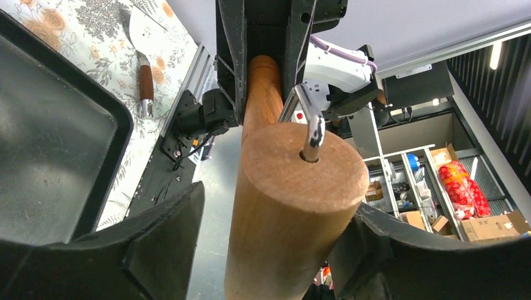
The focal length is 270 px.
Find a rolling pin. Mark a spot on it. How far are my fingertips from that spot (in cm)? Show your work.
Where the fingertips would meet: at (262, 186), depth ≈ 14.9 cm
Rolling pin: at (297, 197), depth ≈ 7.1 cm
Ahead = object depth - fingertip depth = 7.1 - 14.9 = -7.8 cm
Right of the fingertips ≈ 1.0 cm
Down from the fingertips ≈ -0.7 cm
Straight-line distance = √(ahead² + right² + down²) = √((-7.8)² + 1.0² + (-0.7)²) = 7.9 cm
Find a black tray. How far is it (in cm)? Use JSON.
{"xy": [67, 123], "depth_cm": 38.4}
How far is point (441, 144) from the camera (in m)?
4.326
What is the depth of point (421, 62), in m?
0.815
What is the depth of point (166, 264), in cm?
9.0
